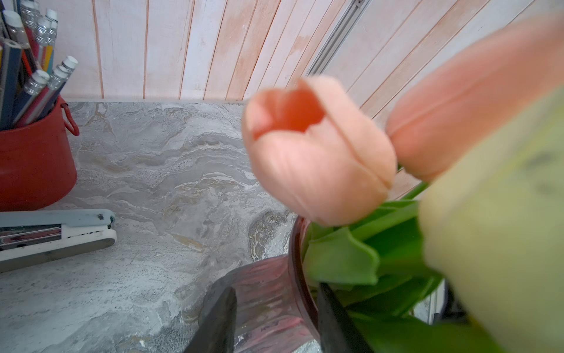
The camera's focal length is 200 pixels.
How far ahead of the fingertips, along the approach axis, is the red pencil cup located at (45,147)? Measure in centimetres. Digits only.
12.2
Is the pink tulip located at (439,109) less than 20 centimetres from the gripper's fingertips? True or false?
true
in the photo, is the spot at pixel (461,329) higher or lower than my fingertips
lower
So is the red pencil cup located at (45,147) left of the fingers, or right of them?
left
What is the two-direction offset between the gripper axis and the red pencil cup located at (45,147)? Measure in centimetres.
22.4 left, 2.9 up
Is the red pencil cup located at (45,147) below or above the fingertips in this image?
above
